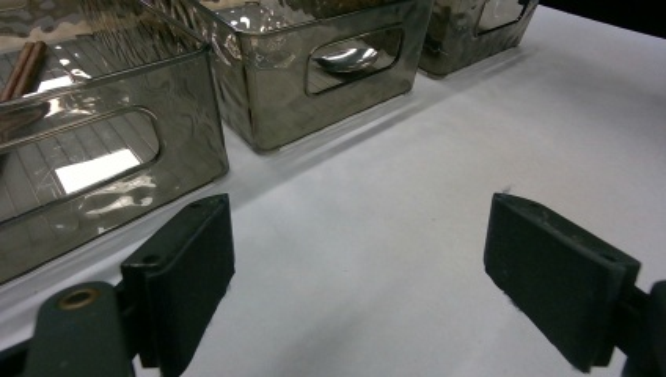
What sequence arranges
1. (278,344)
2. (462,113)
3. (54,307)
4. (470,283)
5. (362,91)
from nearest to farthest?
1. (54,307)
2. (278,344)
3. (470,283)
4. (362,91)
5. (462,113)

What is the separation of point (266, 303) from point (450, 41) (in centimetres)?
25.3

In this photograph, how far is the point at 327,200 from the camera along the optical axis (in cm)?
19.4

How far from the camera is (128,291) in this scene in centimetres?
6.5

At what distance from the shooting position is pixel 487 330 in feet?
0.475

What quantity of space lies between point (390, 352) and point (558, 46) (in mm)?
403

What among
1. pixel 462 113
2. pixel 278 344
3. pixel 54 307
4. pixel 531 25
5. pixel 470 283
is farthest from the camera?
pixel 531 25

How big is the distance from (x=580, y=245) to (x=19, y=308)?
19.6cm

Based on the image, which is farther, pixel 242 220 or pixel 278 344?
pixel 242 220

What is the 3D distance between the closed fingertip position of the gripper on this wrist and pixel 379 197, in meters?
0.087

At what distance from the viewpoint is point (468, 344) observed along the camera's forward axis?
0.140 metres

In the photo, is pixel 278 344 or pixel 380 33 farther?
pixel 380 33

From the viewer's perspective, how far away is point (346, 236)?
177 mm

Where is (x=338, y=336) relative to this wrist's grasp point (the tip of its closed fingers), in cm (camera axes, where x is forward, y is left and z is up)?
(2.6, 0.7, -5.3)

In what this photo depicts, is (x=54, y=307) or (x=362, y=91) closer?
(x=54, y=307)

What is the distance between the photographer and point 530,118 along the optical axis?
0.269 m

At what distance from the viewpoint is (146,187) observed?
0.166 metres

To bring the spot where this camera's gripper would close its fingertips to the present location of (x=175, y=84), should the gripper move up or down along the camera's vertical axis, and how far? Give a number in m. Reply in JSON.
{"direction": "up", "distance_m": 0.053}

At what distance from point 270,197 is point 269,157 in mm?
34

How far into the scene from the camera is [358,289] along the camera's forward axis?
0.155 metres

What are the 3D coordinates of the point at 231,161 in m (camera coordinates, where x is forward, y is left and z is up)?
(0.213, 0.063, 0.017)

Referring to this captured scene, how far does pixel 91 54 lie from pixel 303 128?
221 mm

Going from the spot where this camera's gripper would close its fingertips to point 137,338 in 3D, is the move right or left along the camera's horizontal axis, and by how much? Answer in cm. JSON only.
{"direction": "left", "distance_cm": 4.7}

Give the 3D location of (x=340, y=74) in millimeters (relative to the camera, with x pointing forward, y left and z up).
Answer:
(286, -6, 96)

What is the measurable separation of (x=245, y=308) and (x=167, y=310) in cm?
8.6

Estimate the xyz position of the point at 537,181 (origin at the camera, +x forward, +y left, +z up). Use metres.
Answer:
(0.216, -0.130, 0.005)

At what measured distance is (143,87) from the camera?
0.138m
